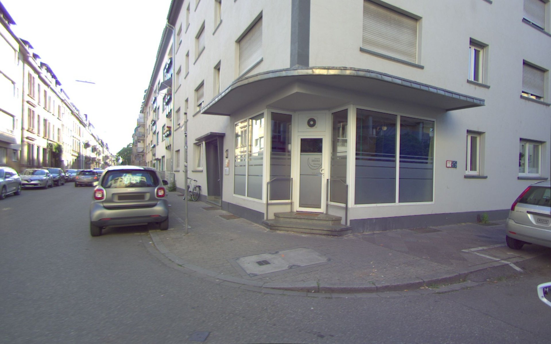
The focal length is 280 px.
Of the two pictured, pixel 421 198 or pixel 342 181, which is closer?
pixel 342 181

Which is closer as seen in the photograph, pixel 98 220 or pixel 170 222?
pixel 98 220

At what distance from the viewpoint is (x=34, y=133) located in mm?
30921

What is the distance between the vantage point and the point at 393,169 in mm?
7557

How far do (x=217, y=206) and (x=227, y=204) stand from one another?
1.04 meters

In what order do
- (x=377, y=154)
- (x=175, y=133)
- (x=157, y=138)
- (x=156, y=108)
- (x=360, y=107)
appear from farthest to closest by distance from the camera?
(x=156, y=108) > (x=157, y=138) > (x=175, y=133) > (x=377, y=154) > (x=360, y=107)

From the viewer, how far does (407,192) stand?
25.8 ft

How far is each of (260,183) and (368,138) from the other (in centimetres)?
592

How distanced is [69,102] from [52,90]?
1653 centimetres

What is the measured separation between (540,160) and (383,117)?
308 inches

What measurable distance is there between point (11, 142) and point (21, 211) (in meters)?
22.5

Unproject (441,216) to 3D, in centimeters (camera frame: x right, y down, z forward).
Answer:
(493, 122, 850)

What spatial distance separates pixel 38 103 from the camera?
3250 cm

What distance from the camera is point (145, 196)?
661cm

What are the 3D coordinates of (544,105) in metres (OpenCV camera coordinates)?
(10.91, -2.68, 11.54)

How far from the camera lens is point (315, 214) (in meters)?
7.36

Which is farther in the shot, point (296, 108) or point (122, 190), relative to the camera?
point (296, 108)

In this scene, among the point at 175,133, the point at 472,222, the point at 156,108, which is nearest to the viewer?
the point at 472,222

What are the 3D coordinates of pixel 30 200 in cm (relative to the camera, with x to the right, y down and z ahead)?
(-1075, 109, 1228)

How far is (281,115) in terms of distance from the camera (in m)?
8.92

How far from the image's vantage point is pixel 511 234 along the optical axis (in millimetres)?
5659

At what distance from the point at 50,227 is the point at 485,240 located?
1018cm

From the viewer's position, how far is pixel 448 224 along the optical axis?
8.34 metres
